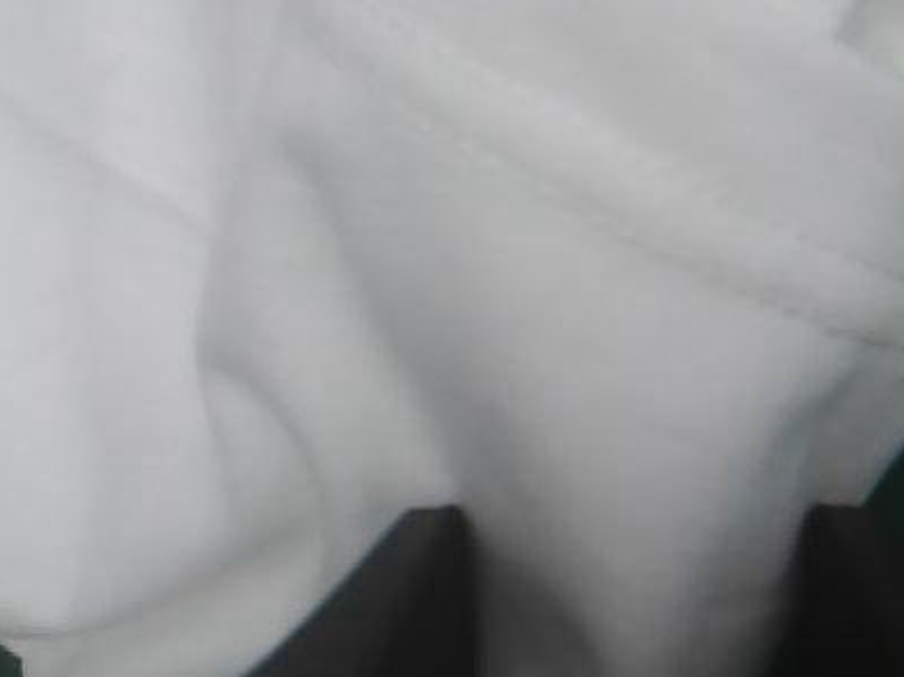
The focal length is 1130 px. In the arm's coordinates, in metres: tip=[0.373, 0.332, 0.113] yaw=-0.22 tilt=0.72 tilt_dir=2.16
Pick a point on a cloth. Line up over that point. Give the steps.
Cloth: pixel (529, 163)
Spot straight below the gripper: (627, 589)
Offset right in the image: about -0.004 m
Offset up in the image: about 0.044 m
Image right, in the arm's axes = (cos(yaw), sin(yaw)) = (cos(-0.22), sin(-0.22)) = (0.976, -0.218)
Image up, in the arm's axes = (-sin(yaw), cos(yaw)) = (0.218, 0.976)
Move = offset right * image right + offset up * image up = -0.004 * (0.976, -0.218) + 0.044 * (0.218, 0.976) = (0.006, 0.044) m
New position = tip + move = (0.373, 0.332) + (0.006, 0.044) = (0.379, 0.376) m
Distance to move = sqrt(0.006^2 + 0.044^2) = 0.044 m
Lined up before the move (within 0.02 m)? 0.044 >= 0.02, so no
